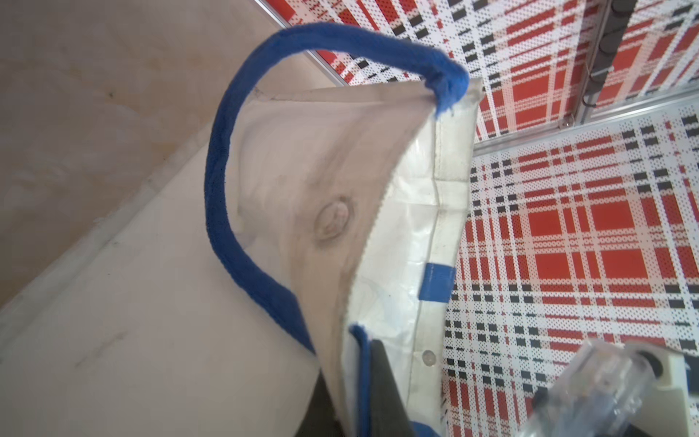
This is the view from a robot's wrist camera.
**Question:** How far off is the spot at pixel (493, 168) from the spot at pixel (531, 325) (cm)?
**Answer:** 46.6 centimeters

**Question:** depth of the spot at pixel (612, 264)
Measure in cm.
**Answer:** 62.6 centimeters

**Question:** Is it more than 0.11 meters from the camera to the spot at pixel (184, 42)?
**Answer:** yes

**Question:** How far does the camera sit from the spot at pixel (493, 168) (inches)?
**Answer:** 32.6 inches

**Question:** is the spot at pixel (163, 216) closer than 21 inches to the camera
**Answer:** yes

